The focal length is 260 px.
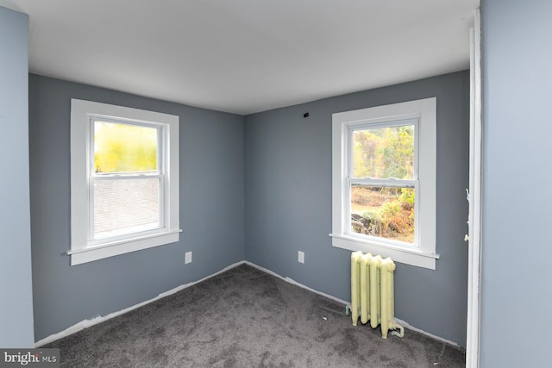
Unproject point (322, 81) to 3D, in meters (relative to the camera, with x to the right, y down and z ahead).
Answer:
(0.40, -0.89, 2.26)

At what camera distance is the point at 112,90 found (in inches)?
96.6

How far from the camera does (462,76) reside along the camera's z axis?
199 centimetres

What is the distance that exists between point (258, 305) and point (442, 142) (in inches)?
90.0

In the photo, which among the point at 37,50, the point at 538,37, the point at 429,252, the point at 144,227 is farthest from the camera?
the point at 144,227

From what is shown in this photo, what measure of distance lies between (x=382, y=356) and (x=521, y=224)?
1469mm

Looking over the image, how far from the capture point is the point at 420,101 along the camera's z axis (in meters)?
2.18

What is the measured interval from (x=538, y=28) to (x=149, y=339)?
10.0ft

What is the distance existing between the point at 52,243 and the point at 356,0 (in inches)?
108

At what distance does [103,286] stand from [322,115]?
2.75m

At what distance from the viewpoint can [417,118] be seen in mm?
2271

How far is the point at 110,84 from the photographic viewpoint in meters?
2.30

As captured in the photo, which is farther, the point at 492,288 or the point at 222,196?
the point at 222,196

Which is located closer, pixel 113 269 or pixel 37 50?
pixel 37 50

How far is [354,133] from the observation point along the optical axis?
8.87ft

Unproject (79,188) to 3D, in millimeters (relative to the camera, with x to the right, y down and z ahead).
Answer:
(-1716, 38, 2277)

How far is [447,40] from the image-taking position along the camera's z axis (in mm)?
1547

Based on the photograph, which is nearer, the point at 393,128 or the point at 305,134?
the point at 393,128

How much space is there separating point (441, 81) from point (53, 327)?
3.75 metres

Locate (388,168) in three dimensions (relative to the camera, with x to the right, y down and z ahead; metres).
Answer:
(1.07, -0.15, 2.48)

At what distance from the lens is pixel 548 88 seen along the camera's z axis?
3.35ft

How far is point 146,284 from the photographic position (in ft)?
8.98

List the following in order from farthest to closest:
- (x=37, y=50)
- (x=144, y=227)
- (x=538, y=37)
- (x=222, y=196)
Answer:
(x=222, y=196)
(x=144, y=227)
(x=37, y=50)
(x=538, y=37)
